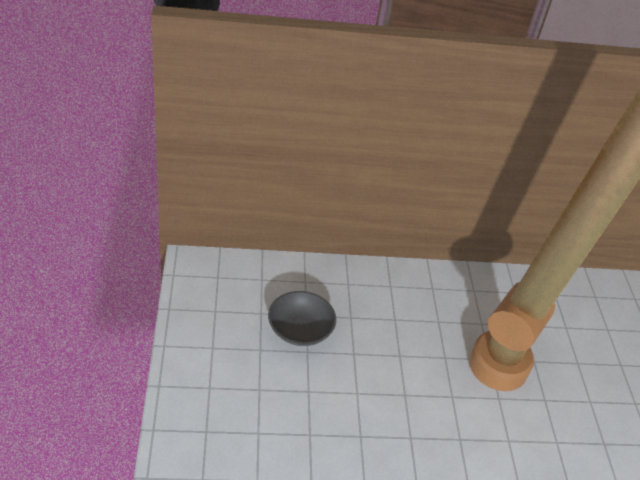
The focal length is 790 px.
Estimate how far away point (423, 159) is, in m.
1.009
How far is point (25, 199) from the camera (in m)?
2.382
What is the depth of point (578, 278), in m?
1.148
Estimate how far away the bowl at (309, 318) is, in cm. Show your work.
Real size: about 8.7 cm
Endpoints: (268, 318), (336, 318)
Size in the image = 336 - 268 = 68 px
Distance = focal length * real size / size in the image = 790 * 8.7 / 68 = 101.1 cm
